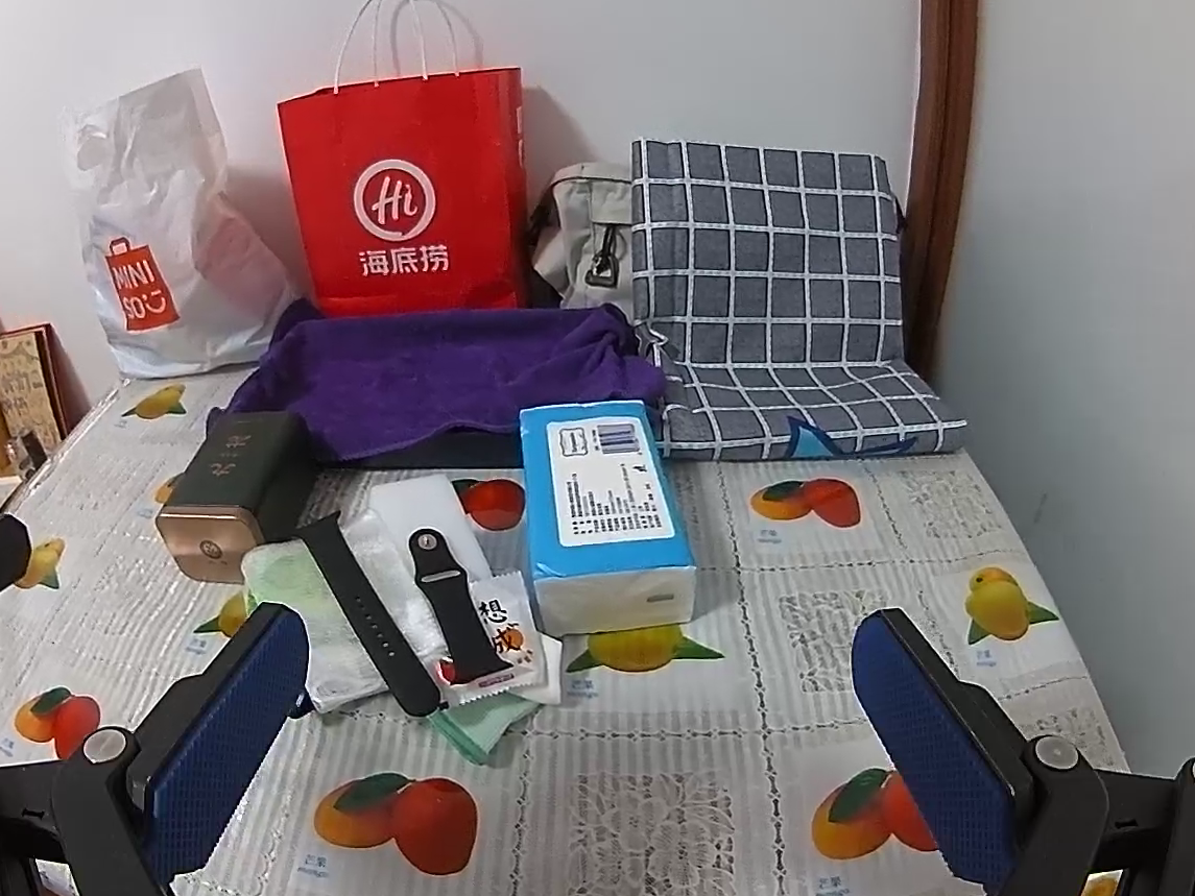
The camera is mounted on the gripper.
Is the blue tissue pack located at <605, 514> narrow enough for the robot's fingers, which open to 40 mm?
no

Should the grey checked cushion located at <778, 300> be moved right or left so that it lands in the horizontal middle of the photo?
left

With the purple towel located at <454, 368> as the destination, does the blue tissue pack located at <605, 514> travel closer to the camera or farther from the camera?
farther

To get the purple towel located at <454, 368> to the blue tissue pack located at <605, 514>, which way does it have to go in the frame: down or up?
down

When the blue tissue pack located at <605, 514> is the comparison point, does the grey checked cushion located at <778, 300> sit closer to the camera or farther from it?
farther

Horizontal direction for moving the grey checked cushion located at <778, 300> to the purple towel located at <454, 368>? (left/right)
left

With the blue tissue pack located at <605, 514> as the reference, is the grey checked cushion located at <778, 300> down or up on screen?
up

